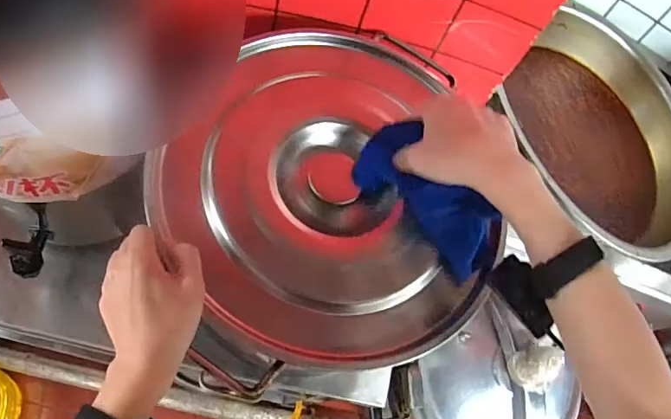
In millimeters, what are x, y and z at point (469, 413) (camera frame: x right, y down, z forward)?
(236, 320, 823)

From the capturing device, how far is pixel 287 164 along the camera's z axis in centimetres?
52.5

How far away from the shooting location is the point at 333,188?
52.4cm

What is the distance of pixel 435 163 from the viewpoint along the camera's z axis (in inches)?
17.91

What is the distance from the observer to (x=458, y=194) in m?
0.459

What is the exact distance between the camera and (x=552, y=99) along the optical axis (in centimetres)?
91.5

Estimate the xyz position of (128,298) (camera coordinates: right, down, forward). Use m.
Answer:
(-0.167, 0.071, 0.404)

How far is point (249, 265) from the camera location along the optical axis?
0.486 meters

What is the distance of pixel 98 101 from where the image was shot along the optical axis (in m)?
0.394

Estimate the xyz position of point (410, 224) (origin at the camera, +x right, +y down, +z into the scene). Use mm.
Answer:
(75, 13, 527)

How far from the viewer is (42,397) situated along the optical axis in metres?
1.340

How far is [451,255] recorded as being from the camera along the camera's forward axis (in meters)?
0.510
